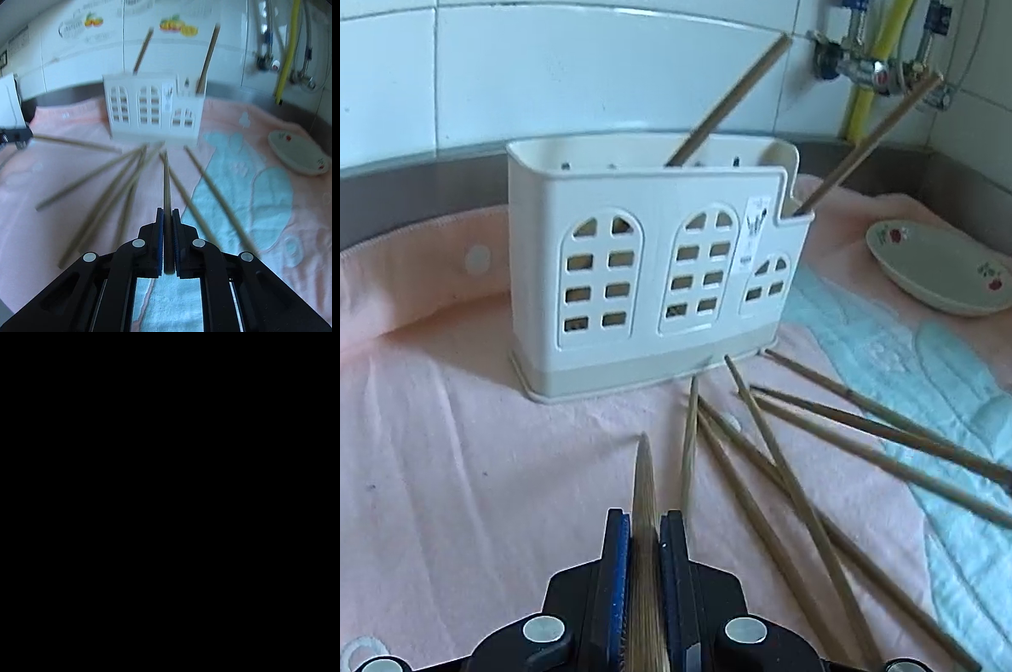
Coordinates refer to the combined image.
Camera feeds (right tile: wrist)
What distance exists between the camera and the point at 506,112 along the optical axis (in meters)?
0.349

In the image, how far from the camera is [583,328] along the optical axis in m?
0.287

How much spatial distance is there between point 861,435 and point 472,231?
29.9 centimetres

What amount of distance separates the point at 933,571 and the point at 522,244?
28.3cm

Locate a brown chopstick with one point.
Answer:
(642, 517)

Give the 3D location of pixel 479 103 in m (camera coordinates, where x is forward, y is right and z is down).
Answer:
(0.333, -0.137, -0.171)

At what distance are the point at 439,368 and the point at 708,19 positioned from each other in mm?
354

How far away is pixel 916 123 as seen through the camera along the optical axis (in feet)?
2.066

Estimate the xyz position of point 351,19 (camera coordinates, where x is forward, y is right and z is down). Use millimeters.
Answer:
(243, -200, -211)

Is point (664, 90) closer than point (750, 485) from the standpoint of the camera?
No

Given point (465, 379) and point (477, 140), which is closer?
point (465, 379)

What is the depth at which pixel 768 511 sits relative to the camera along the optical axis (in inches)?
10.34

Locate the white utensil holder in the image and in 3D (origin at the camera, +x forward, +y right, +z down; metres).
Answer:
[653,268], at (0.283, -0.012, -0.037)

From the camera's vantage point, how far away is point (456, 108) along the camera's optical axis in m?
0.325

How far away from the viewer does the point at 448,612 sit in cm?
18.6

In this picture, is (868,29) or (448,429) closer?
(448,429)

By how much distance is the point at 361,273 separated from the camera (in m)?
0.300

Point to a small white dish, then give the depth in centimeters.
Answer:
[937,264], 55.5 centimeters

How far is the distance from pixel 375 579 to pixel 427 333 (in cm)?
19.0

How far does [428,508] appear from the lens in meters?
0.227
